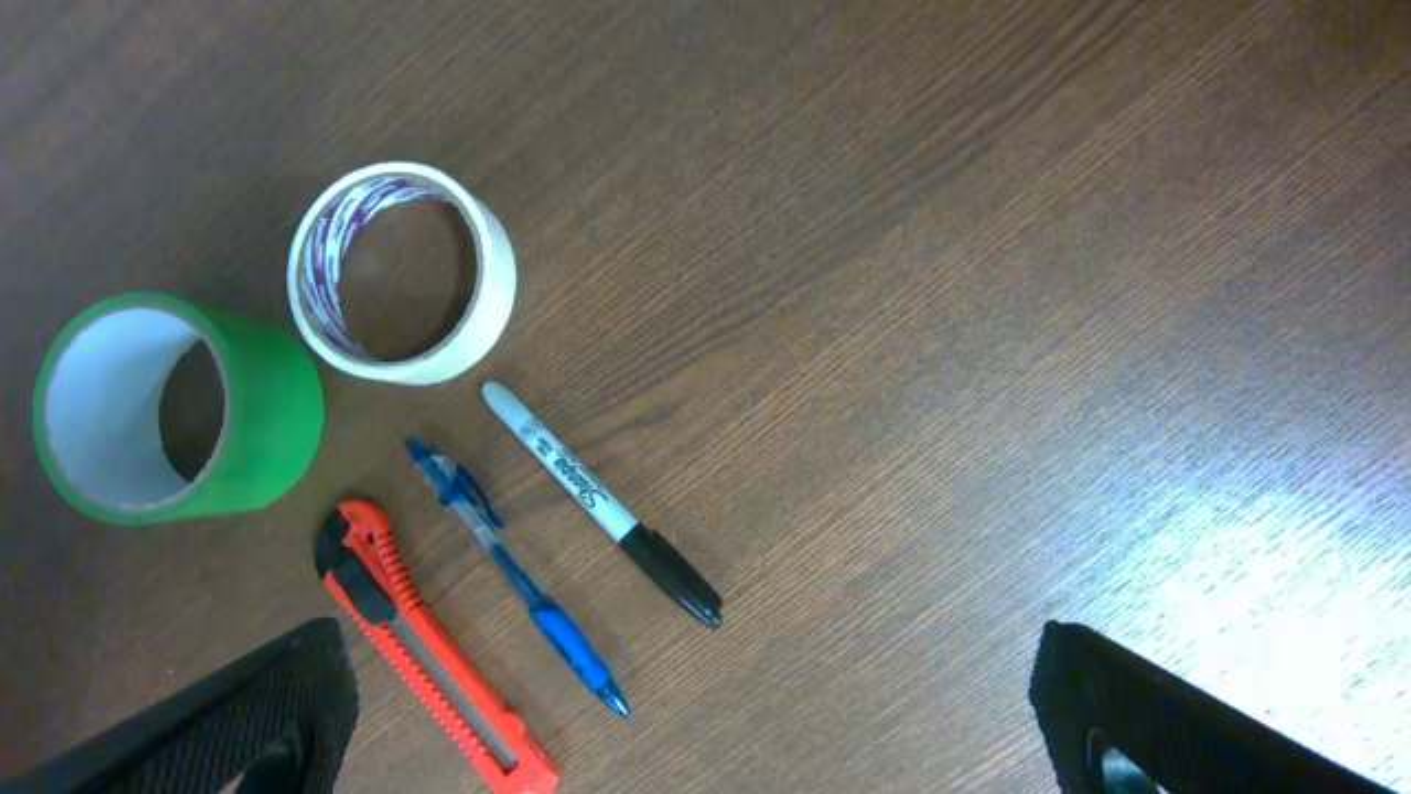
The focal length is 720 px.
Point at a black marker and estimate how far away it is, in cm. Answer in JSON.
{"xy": [644, 543], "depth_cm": 28.6}
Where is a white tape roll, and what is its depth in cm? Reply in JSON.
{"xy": [380, 186], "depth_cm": 30.2}
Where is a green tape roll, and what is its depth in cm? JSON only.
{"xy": [124, 340], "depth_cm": 29.1}
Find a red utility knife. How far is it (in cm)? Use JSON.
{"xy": [360, 565], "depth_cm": 29.8}
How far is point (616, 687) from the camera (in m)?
0.29
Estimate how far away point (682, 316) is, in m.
0.30
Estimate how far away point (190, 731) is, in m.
0.07
